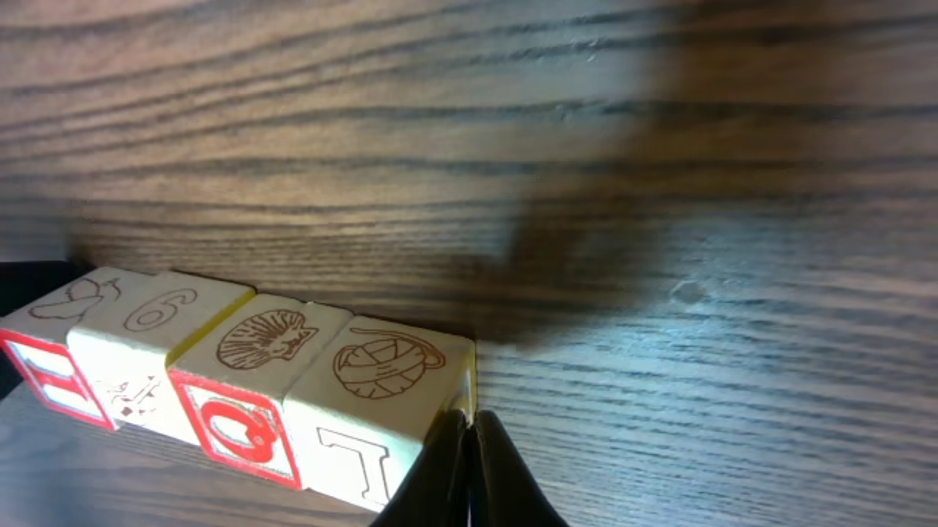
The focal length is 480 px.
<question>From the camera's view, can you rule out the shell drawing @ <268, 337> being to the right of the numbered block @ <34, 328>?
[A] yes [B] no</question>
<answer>[B]</answer>
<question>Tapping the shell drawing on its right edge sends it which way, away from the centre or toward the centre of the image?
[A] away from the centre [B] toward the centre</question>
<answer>[A]</answer>
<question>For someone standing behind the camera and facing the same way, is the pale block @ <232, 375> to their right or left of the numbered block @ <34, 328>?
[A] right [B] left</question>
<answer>[A]</answer>
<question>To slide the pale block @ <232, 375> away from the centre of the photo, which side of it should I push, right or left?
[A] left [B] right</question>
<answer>[B]</answer>
